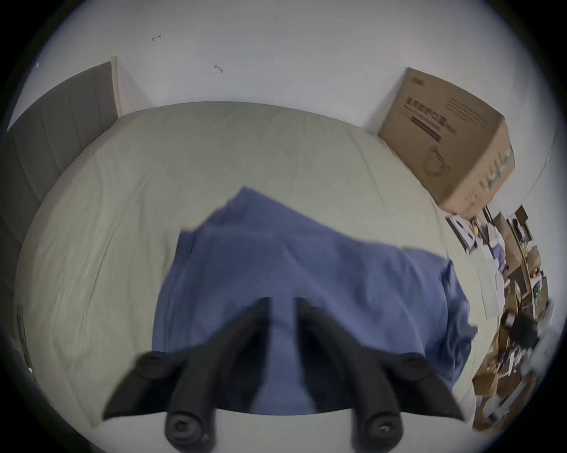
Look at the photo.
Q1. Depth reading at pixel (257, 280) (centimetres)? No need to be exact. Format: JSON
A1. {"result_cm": 18}

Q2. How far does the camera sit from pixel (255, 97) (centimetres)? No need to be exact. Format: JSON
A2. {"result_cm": 63}

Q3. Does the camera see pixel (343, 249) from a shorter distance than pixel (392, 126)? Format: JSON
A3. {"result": true}

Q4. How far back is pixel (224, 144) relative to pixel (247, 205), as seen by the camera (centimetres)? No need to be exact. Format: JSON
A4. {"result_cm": 10}

